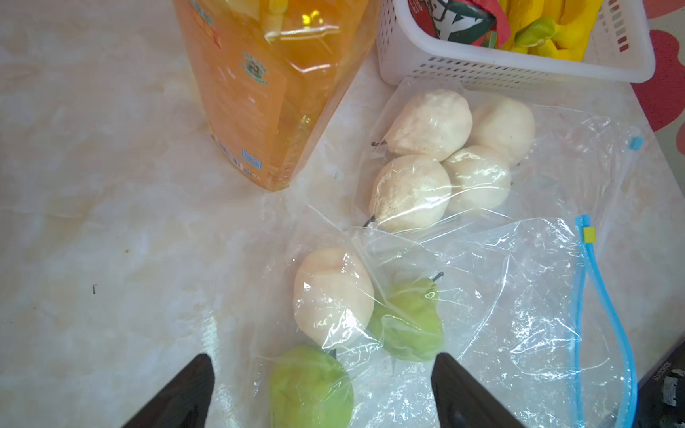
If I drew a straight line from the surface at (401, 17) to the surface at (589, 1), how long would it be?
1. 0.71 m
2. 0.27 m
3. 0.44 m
2
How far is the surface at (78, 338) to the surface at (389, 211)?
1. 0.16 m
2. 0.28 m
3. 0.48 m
2
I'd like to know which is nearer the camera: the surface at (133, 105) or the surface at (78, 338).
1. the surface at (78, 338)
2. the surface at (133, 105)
1
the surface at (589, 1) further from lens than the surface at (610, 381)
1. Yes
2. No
2
